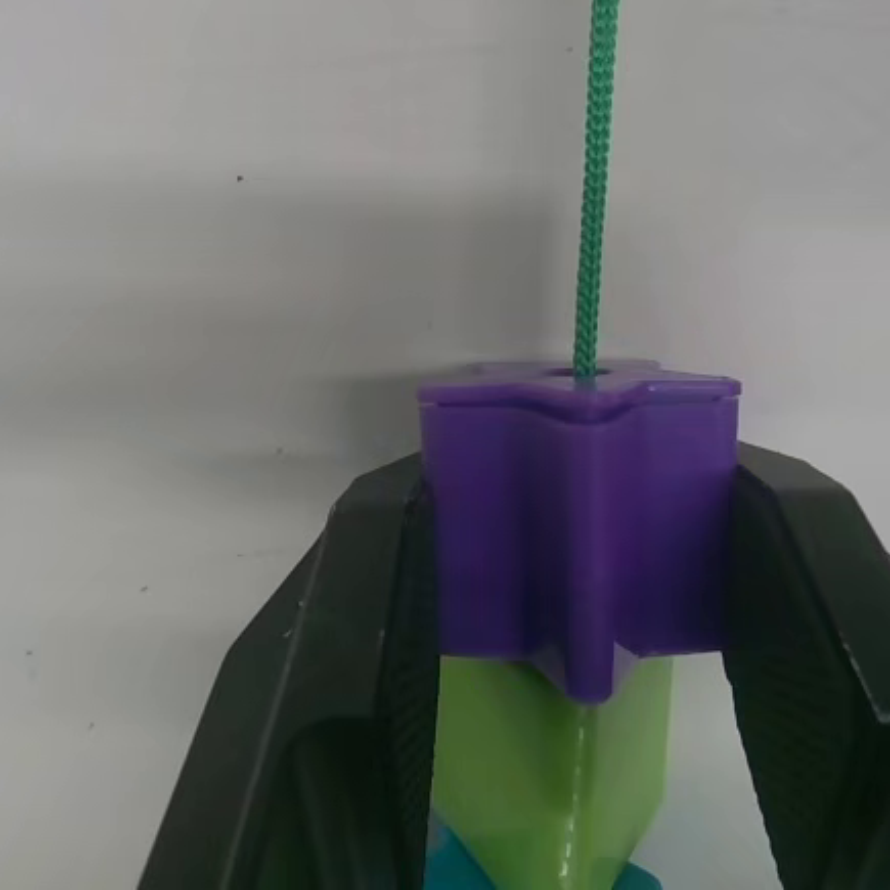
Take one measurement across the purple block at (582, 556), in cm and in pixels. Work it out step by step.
Physical span ≈ 3.2 cm
Edge pixels: (579, 384), (585, 701)
Span in the image = √((585 - 579)² + (701 - 384)²) = 317 px
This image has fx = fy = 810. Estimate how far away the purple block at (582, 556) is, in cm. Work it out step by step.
Depth = focal length × physical span / span in the image = 810 × 3.2 / 317 = 8.2 cm
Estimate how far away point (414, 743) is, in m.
0.070
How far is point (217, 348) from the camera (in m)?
0.109
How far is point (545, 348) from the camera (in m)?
0.109
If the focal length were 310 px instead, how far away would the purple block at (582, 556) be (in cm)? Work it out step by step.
Depth = focal length × physical span / span in the image = 310 × 3.2 / 317 = 3.1 cm
